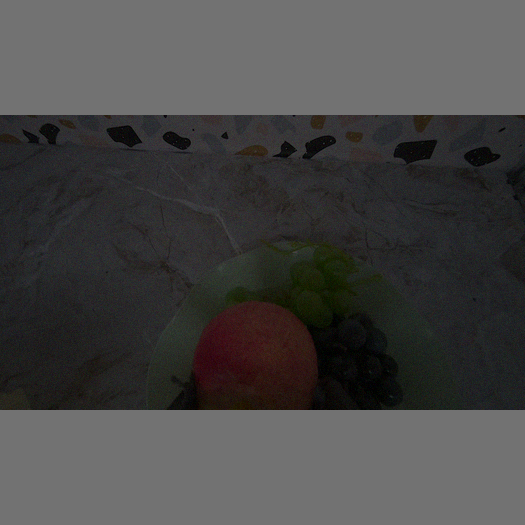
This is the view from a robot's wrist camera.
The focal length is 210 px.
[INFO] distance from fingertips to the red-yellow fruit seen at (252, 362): 0.021 metres
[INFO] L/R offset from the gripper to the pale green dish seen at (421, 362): 0.123 metres right
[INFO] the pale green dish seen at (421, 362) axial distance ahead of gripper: 0.056 metres
